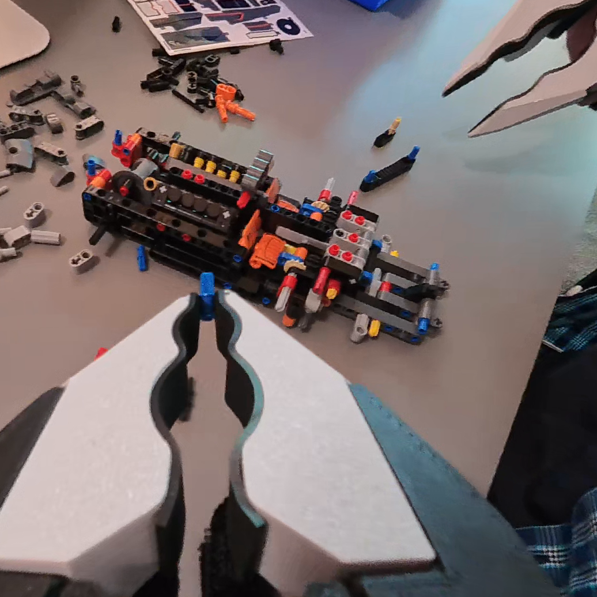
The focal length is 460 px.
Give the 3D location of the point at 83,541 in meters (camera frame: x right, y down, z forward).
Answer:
(-0.030, 0.034, 0.058)

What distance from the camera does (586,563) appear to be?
0.689 ft

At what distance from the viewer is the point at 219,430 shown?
229 mm

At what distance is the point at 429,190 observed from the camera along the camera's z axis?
384mm

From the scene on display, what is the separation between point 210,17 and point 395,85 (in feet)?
0.578

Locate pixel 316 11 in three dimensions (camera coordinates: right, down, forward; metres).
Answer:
(0.010, -0.276, 0.498)

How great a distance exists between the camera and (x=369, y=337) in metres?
0.290

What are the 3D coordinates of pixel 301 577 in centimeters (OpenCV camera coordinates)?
(0.0, 4.1, 6.5)

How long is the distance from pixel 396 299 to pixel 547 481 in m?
0.126

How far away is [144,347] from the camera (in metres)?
0.101

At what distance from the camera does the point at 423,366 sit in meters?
0.289

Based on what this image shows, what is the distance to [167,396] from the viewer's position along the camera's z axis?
9.4 centimetres

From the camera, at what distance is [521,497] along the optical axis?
0.276m

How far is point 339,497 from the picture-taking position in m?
0.072
